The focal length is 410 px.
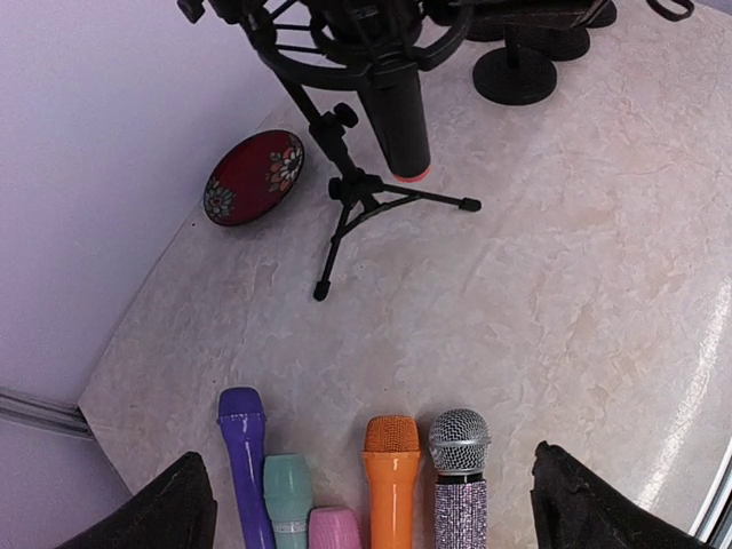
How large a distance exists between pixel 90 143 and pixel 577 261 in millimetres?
556

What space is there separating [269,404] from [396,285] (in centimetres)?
17.8

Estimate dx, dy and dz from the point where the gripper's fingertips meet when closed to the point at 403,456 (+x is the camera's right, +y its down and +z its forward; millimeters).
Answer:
(27, 90, 198)

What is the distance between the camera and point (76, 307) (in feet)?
1.496

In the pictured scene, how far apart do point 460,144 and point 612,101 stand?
209 mm

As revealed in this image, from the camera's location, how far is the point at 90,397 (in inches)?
19.01

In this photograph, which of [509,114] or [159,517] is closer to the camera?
[159,517]

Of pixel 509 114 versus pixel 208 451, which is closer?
pixel 208 451

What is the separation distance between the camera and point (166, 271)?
0.526m

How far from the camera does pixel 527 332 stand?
0.339m

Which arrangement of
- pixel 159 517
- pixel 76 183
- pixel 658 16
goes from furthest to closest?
pixel 658 16, pixel 76 183, pixel 159 517

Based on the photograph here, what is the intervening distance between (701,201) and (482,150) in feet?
0.849

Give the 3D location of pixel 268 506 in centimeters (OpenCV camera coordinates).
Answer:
(-8.7, 20.2, 30.8)

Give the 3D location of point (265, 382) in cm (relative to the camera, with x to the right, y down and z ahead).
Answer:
(-10.6, 11.2, 40.3)

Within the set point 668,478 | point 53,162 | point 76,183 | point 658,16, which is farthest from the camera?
point 658,16

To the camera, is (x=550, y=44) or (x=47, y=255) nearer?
(x=47, y=255)

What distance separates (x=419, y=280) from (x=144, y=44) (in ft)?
1.435

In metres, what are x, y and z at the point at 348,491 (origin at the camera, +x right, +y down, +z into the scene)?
(-0.017, 0.196, 0.331)

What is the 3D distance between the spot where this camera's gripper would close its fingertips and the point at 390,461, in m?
0.219

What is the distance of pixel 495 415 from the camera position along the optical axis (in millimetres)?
319

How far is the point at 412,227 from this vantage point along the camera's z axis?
0.423 meters

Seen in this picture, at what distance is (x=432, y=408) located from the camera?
1.114 feet

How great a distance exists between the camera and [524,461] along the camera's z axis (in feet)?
0.966

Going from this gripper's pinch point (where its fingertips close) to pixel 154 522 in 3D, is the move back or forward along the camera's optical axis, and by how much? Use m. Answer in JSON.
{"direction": "back", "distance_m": 0.030}

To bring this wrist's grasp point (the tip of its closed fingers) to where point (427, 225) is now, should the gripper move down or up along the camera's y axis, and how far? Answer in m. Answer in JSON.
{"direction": "up", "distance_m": 0.102}

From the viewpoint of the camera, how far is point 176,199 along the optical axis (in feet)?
1.734

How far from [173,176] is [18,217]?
0.225 m
